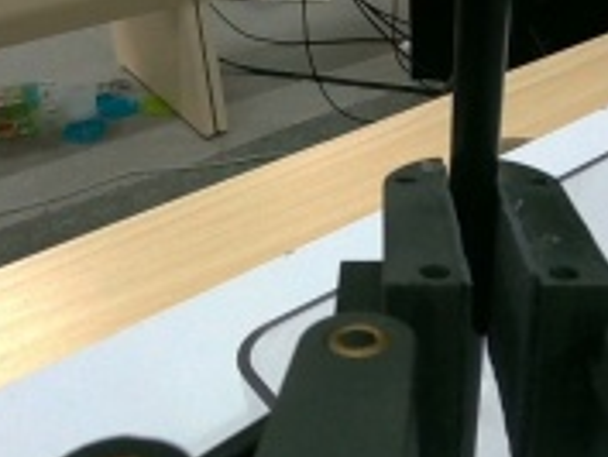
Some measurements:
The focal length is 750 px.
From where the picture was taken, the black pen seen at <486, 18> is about 8.9 cm away.
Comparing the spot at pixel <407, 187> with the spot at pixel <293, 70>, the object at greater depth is the spot at pixel <293, 70>.
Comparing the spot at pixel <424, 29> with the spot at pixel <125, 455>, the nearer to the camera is the spot at pixel <125, 455>.
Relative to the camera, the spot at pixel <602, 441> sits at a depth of 7.8 cm.
